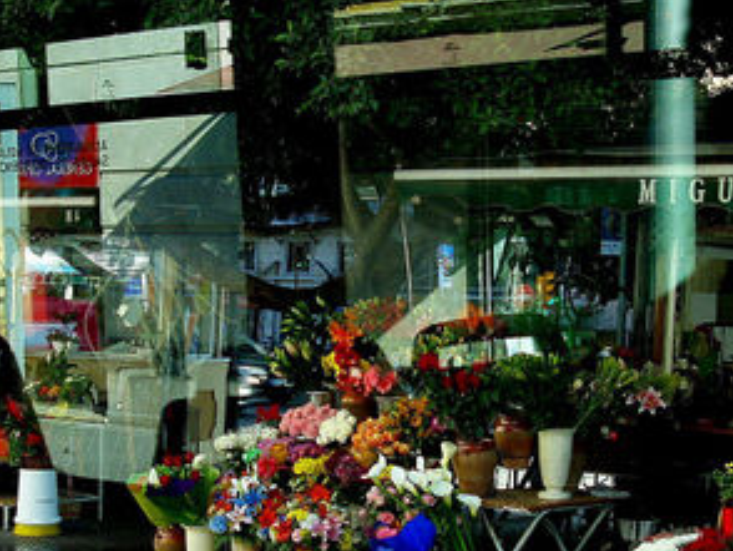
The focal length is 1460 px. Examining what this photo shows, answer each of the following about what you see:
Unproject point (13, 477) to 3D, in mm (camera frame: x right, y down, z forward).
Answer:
(-2889, 1652, 11757)

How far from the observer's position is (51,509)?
428 inches

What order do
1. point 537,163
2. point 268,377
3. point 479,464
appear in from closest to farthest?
point 479,464
point 537,163
point 268,377

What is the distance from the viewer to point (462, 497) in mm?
7935

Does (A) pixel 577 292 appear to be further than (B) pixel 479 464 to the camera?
Yes

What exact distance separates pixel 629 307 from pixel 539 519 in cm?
320

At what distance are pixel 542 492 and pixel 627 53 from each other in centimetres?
275

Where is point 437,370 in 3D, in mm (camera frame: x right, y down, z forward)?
(410, 551, 8480)

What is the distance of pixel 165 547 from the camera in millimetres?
9194

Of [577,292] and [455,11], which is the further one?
[577,292]

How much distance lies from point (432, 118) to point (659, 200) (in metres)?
1.55

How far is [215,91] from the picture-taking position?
9.58 metres

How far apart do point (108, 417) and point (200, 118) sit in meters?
2.55

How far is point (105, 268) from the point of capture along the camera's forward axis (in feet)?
37.8

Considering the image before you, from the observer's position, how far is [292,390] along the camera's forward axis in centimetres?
1087

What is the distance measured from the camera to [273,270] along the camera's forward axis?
22.3 metres

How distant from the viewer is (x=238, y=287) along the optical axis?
1139cm

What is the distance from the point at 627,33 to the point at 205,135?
10.4 ft

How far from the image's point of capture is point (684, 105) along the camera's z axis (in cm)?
943

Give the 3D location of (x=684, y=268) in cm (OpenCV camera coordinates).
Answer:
(226, -5, 1055)

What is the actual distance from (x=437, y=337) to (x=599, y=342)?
6.33ft

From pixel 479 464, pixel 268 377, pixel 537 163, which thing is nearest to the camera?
pixel 479 464
